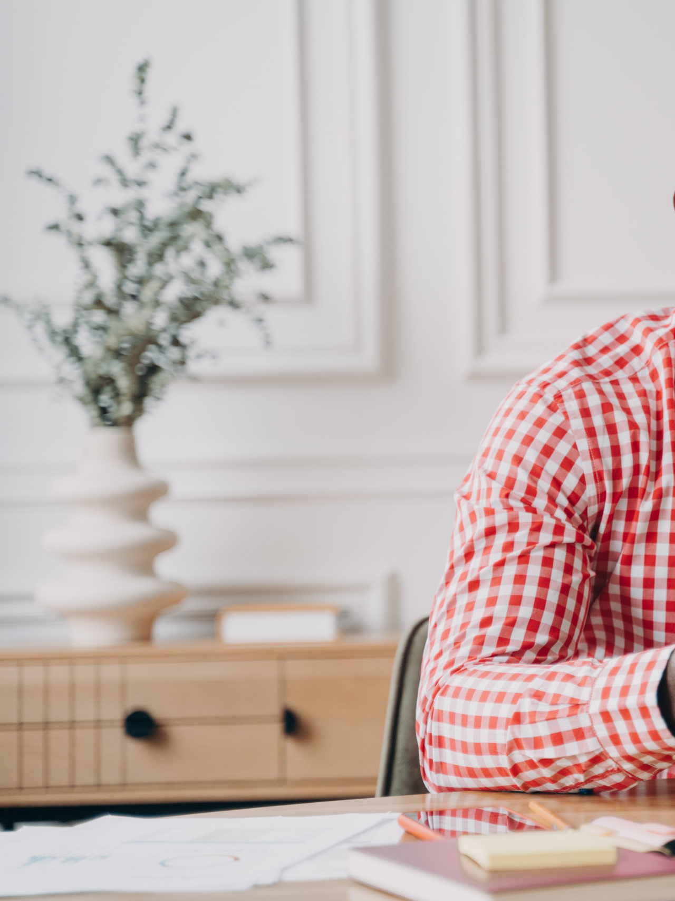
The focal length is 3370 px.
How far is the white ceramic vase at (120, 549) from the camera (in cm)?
413.1
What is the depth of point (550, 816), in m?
3.106
